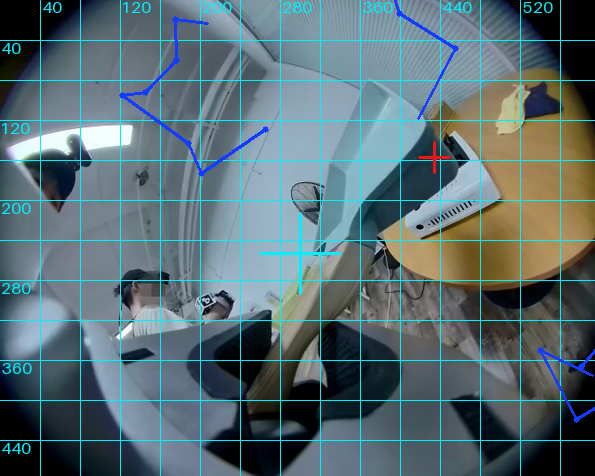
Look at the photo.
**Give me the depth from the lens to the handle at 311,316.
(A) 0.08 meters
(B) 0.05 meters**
A

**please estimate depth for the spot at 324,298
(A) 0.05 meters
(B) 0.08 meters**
B

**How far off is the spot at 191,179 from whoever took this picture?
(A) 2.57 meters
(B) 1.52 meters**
B

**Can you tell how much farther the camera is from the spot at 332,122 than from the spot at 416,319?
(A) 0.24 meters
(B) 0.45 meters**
B

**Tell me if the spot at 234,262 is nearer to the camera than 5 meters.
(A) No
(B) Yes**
B

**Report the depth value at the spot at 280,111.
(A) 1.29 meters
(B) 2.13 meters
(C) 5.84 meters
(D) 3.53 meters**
A

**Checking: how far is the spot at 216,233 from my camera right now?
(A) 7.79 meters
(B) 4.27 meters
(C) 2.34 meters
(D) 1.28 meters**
C

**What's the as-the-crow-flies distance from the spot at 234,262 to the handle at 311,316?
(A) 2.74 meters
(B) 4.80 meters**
A

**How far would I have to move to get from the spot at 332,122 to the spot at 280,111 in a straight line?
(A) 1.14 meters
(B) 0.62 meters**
B

